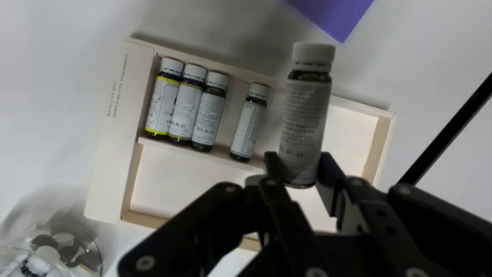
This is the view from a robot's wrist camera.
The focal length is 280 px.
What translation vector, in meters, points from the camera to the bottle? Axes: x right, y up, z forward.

0.033, 0.014, 0.155

